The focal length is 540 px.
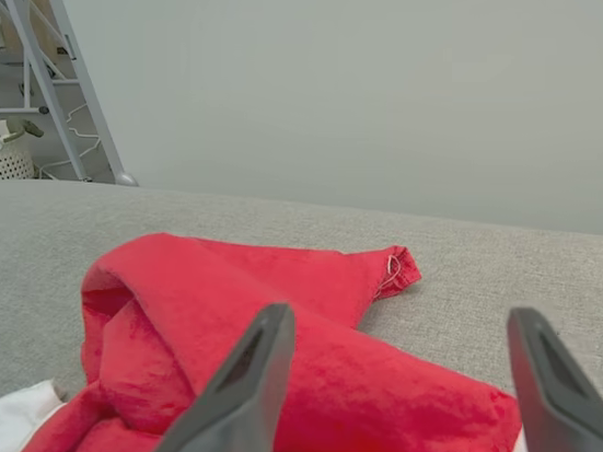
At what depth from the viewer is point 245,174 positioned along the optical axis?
0.79 metres

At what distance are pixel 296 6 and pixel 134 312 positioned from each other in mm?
482

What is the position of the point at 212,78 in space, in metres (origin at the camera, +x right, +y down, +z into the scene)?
(-0.111, -0.189, 0.738)

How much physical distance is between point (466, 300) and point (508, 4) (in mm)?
333

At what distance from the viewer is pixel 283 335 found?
9.9 cm

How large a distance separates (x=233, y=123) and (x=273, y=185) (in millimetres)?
97

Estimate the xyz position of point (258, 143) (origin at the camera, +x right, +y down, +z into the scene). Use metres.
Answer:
(-0.054, -0.108, 0.749)

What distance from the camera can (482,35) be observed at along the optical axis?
53.0 cm

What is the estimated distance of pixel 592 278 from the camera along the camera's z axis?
1.040ft

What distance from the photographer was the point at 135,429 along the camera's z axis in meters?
0.21

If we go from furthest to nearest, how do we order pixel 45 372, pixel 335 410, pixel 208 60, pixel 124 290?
1. pixel 208 60
2. pixel 45 372
3. pixel 124 290
4. pixel 335 410

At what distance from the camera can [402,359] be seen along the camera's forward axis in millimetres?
211

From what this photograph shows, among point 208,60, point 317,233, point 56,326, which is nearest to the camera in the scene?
point 56,326

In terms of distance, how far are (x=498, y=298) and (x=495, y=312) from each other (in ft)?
0.05

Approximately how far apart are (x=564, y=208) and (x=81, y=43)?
27.12 inches

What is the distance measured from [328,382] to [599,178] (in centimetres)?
45.1

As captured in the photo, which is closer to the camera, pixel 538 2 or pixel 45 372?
pixel 45 372

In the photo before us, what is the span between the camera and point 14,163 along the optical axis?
62.45 inches

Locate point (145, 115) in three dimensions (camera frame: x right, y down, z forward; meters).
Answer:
(-0.223, -0.158, 0.840)

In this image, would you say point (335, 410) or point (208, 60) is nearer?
point (335, 410)

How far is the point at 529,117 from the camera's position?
53.9cm

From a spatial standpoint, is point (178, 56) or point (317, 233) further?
point (178, 56)

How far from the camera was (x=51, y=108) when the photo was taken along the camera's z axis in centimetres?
154.3
